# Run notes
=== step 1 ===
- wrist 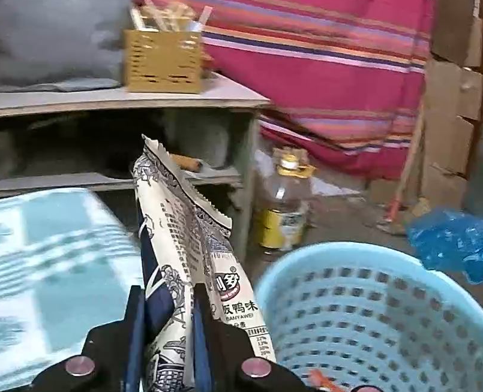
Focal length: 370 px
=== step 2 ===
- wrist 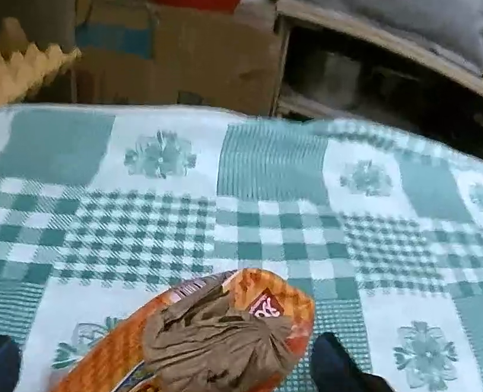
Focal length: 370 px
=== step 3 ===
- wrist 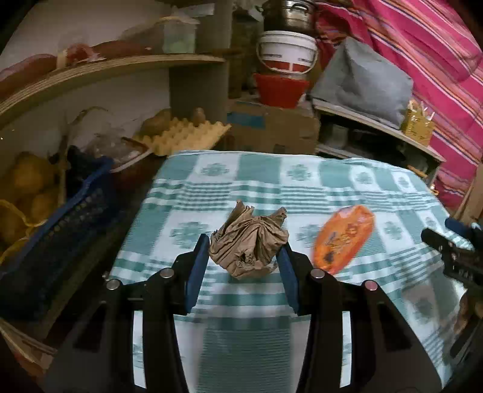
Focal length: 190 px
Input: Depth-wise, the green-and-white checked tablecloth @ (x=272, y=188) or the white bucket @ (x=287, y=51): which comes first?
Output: green-and-white checked tablecloth
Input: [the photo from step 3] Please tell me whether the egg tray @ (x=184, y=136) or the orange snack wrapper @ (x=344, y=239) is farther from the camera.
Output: egg tray
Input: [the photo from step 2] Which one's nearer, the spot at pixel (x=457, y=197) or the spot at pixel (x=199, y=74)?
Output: spot at pixel (x=457, y=197)
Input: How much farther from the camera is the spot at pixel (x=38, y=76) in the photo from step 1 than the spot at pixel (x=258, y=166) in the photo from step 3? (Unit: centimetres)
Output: 34.2
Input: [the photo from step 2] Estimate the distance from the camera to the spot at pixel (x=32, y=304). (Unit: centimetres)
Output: 14.1
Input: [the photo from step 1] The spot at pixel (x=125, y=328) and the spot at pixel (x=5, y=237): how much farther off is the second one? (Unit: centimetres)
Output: 25.7
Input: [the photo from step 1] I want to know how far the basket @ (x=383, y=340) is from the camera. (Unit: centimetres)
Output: 39.8
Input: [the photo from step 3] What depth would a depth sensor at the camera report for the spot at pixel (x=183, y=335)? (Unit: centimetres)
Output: 12.6
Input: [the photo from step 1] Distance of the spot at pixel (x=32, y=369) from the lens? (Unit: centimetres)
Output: 21.4
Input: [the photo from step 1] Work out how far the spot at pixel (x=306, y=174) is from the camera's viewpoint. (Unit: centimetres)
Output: 112.3
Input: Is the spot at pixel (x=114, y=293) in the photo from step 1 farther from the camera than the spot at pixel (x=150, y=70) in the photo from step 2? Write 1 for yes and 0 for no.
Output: 0
